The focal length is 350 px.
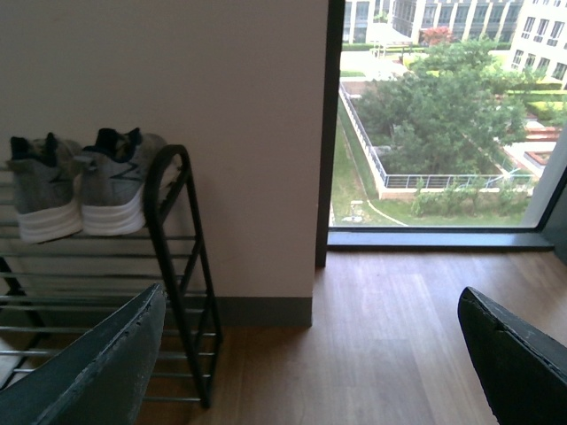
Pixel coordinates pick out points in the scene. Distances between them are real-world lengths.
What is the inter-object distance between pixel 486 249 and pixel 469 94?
22.31 inches

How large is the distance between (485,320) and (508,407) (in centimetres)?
1.9

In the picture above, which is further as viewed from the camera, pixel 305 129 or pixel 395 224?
pixel 395 224

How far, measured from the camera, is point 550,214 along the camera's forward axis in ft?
3.910

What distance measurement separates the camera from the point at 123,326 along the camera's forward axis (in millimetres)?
78

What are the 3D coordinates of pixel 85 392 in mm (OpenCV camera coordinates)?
(-37, 33, 65)

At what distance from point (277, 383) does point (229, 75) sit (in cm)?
67.8

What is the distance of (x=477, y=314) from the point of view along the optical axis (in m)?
0.090

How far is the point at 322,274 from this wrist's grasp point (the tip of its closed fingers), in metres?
1.059

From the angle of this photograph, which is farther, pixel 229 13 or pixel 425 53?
pixel 425 53

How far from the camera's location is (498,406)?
0.084m

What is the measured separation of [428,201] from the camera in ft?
3.660

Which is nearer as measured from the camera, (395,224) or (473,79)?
(473,79)

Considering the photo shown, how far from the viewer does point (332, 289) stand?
108.5 centimetres

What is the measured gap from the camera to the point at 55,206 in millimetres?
457

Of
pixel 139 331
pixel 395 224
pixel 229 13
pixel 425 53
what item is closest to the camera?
pixel 139 331

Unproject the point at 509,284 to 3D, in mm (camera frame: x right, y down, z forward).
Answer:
(712, 214, 1102)

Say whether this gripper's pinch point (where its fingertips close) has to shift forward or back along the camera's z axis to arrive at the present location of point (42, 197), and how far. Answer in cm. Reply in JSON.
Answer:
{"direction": "forward", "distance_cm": 34.9}

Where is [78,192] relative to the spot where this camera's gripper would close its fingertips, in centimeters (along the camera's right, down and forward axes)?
(-28.5, -5.5, 37.2)

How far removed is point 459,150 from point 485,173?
0.130 m

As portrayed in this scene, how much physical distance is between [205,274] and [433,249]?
86.3 cm

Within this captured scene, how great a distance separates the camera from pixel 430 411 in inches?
30.57

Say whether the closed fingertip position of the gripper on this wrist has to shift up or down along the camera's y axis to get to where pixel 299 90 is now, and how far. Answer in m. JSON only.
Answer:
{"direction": "up", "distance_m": 0.212}

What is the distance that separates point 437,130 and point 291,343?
27.62 inches

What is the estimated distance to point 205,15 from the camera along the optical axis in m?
0.474

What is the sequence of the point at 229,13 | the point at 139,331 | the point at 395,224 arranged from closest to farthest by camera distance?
the point at 139,331
the point at 229,13
the point at 395,224

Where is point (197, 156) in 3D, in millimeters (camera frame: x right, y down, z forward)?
(-142, -99, 579)
